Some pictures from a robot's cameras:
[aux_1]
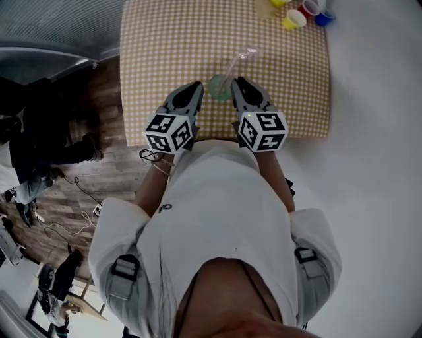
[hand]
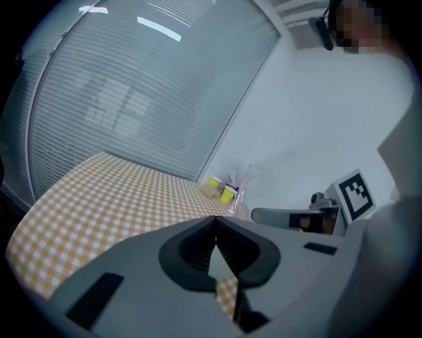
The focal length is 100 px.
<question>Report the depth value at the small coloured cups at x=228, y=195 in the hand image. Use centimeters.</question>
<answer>About 50.4 cm</answer>
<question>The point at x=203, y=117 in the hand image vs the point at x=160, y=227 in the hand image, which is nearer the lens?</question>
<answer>The point at x=160, y=227 in the hand image</answer>
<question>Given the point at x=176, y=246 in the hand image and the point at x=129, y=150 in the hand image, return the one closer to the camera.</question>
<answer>The point at x=176, y=246 in the hand image</answer>
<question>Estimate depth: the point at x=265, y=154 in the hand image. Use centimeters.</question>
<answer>About 59.8 cm</answer>
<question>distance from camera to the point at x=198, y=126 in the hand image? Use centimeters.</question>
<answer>About 49.4 cm</answer>
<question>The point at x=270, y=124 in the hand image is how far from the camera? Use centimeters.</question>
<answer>About 61.0 cm</answer>
